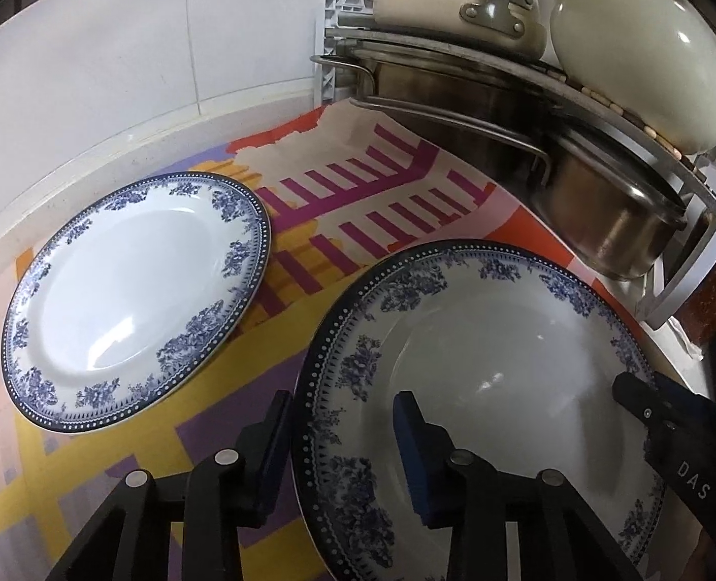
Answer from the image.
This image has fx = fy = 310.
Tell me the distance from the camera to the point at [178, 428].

Around 11.0 centimeters

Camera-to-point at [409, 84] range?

Around 21.8 centimeters

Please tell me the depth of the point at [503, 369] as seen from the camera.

Around 13.9 centimeters

